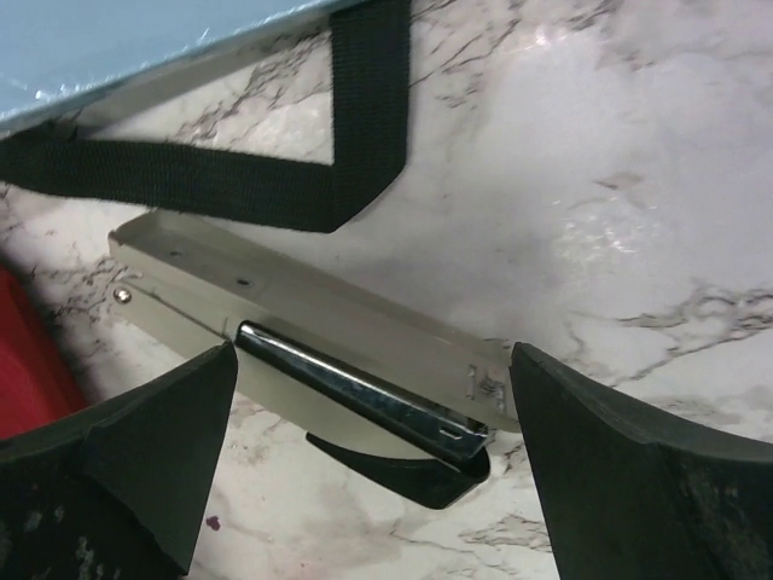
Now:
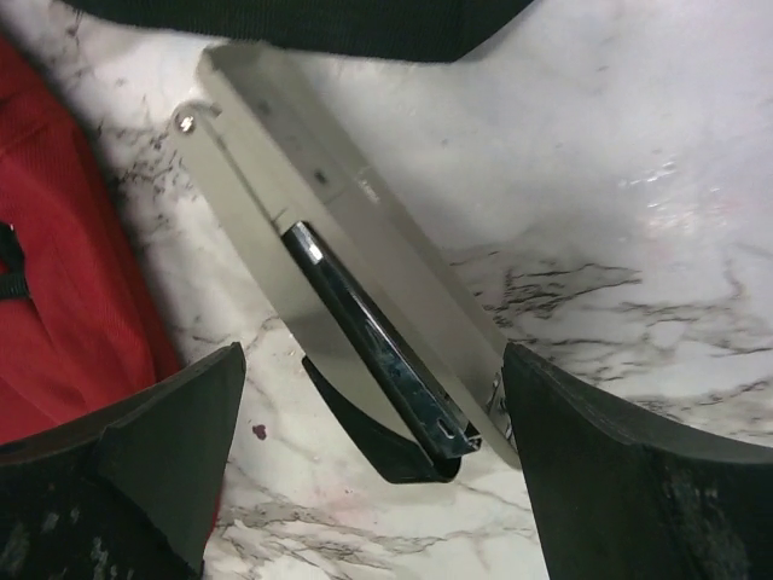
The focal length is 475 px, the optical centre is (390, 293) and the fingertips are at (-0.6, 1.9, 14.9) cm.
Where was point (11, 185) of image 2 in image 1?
out of view
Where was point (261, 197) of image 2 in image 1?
[202, 319]
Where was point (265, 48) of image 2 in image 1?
[162, 213]
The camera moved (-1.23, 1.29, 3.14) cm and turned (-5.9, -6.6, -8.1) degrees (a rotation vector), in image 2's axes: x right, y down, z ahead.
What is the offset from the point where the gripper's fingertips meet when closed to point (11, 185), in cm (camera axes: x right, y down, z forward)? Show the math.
Match in image 1: out of view, so can't triangulate
Depth by eye ≈ 15.7 cm
Right of the camera ≈ -12.7 cm
Down from the camera ≈ -3.6 cm
Offset = (right, down, depth) − fingertips = (-12.7, -3.6, 15.7) − (-0.6, 1.9, 14.9) = (-12.1, -5.5, 0.8) cm
Would closing now pinch that exact spot? no
